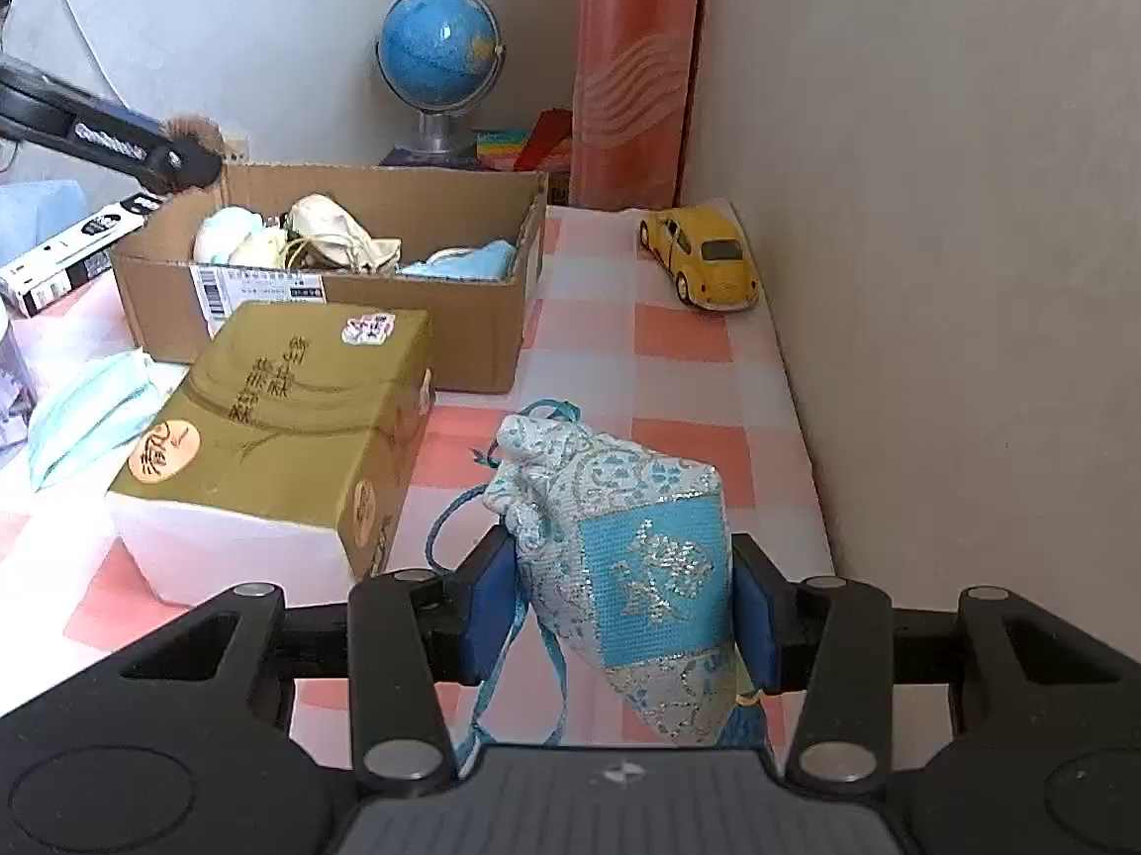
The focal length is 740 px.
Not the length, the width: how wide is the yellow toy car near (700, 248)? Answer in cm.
Roughly 5.1 cm.
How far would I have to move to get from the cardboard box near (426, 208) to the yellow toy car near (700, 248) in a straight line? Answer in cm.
Around 17.1 cm.
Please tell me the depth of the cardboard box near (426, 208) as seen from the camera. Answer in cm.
43.8 cm or so.
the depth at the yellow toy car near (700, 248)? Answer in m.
That's 0.443 m.
